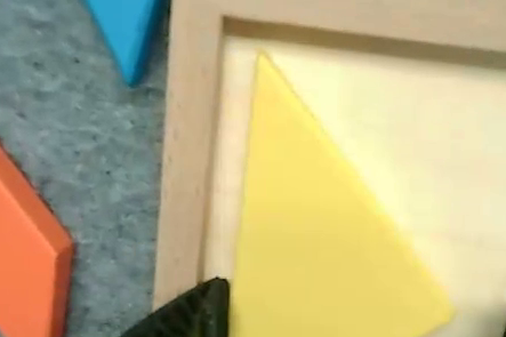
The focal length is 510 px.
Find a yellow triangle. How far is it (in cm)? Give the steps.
Pixel: (320, 254)
Opposite edges: (236, 252), (432, 274)
Span in the image = sqrt((432 - 236)^2 + (274 - 252)^2) = 197 px
Real span: about 4.1 cm
Distance = focal length * real span / span in the image = 510 * 4.1 / 197 = 10.6 cm
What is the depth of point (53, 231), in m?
0.114
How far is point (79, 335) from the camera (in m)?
0.129
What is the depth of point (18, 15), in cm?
10.7
